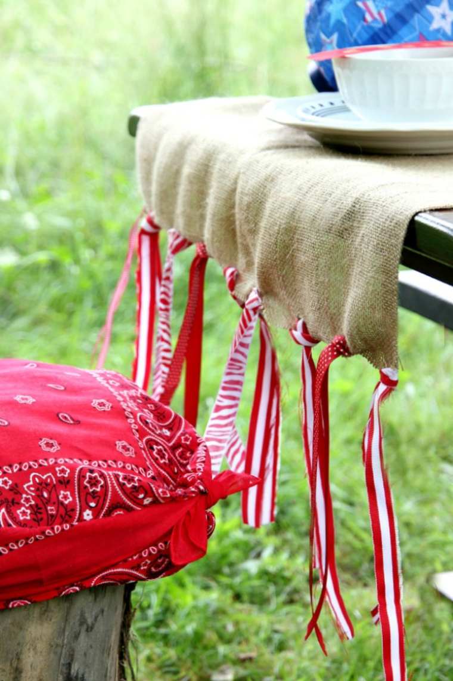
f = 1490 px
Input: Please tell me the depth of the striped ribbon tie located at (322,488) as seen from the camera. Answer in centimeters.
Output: 124.9 centimeters.
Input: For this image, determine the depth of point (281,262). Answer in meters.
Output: 1.200 meters.
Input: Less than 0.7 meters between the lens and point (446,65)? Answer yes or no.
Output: No.
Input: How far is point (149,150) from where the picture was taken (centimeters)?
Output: 151.3 centimeters.
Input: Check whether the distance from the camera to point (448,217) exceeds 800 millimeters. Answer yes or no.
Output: Yes.
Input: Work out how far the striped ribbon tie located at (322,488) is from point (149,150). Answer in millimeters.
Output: 442 millimeters.
